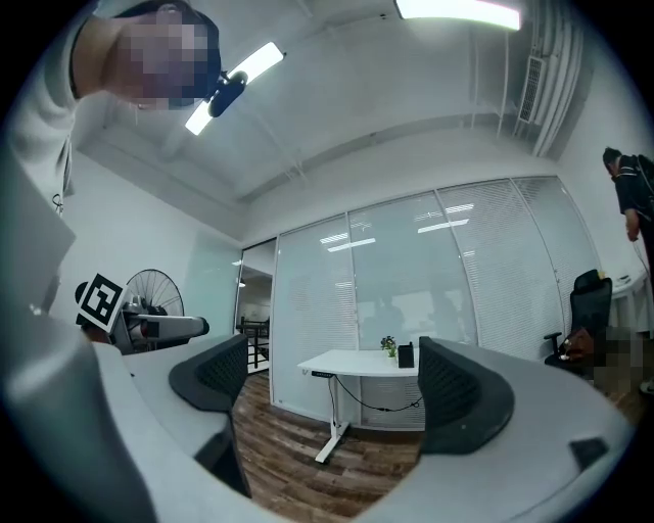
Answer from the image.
distance from camera to the spot at pixel column 377, row 294:
141 cm.
the spot at pixel column 351, row 392 ↔ the spot at pixel column 341, row 300 distance:
90 cm.
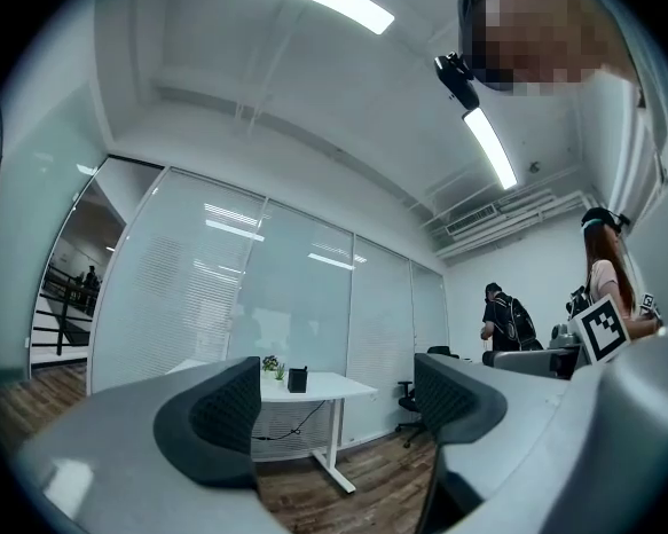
distance from camera to the spot at pixel column 364, row 300:
188 cm.
the spot at pixel column 279, row 245 ↔ the spot at pixel column 280, row 277 distance:
31 cm.
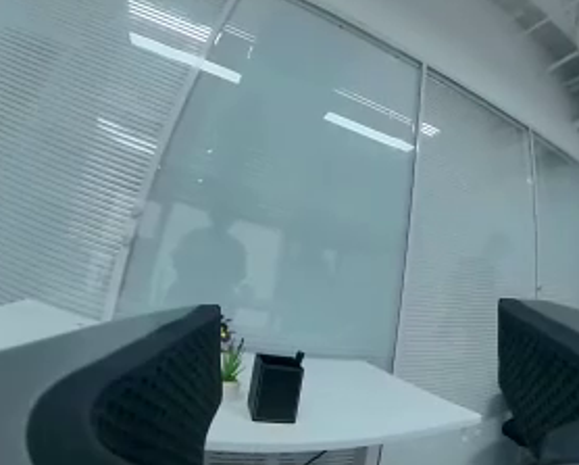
distance from camera to the spot at pixel column 471, row 263:
149 cm.
the spot at pixel column 246, row 188 ↔ the spot at pixel column 452, row 101 distance:
130 cm.
